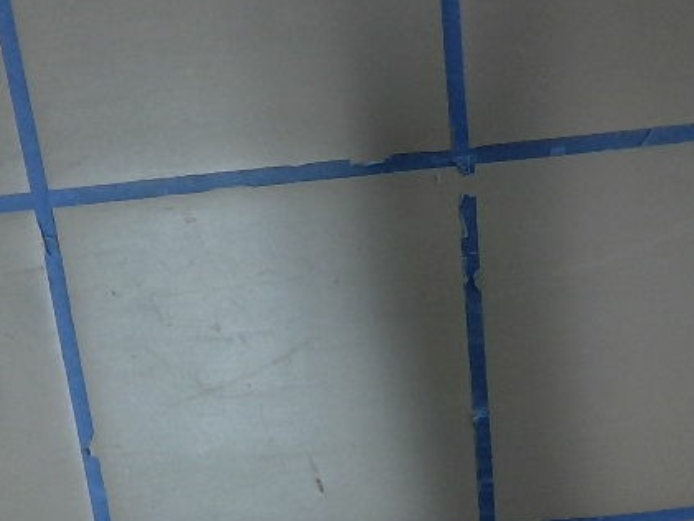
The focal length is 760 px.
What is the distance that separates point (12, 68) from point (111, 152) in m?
0.068

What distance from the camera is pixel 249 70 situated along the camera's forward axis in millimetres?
418

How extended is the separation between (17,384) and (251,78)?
230 millimetres

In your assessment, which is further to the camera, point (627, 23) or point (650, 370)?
point (650, 370)

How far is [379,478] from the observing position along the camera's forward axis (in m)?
0.475

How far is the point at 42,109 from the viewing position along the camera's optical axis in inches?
16.45

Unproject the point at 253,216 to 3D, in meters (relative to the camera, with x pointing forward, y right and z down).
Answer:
(0.436, -0.054, -0.025)

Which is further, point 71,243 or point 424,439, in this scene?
point 424,439

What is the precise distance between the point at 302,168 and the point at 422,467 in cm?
19.9

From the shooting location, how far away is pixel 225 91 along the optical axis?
42.0cm

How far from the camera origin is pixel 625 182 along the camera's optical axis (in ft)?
1.445

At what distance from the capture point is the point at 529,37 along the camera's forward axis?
421mm

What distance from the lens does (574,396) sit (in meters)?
0.468

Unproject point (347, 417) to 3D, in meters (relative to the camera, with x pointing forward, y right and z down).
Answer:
(0.465, 0.000, 0.096)

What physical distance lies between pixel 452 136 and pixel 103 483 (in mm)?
299

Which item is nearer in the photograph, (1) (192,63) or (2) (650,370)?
(1) (192,63)

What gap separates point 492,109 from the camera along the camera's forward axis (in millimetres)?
429

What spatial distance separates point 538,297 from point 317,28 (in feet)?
0.652

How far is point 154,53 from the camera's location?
41.4 centimetres

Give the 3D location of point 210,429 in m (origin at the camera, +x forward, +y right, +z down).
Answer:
(0.463, -0.084, 0.103)

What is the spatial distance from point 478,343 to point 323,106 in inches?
6.55
